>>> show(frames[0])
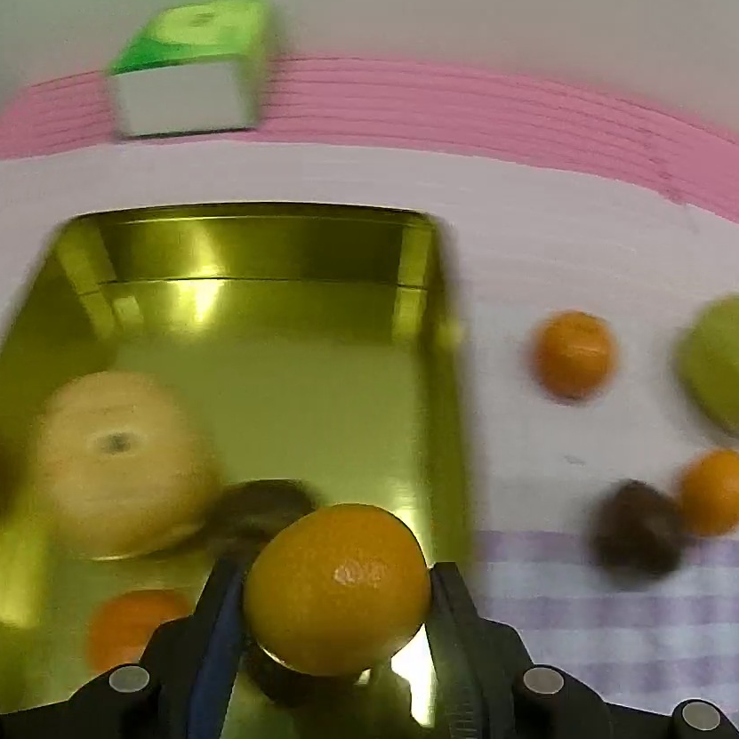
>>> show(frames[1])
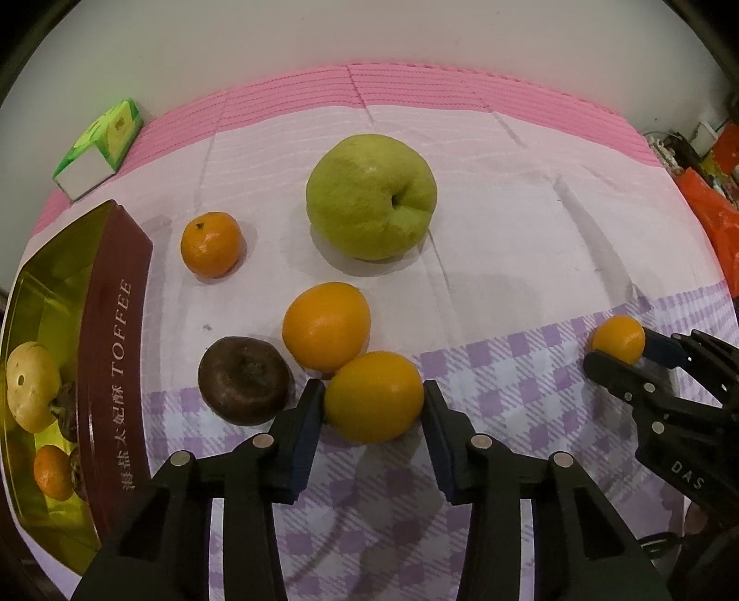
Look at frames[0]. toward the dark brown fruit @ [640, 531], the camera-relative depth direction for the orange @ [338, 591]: farther
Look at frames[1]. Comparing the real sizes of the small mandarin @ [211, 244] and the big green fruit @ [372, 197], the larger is the big green fruit.
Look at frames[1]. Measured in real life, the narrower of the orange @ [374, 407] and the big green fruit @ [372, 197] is the orange.
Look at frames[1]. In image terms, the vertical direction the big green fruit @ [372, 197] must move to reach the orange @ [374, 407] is down.
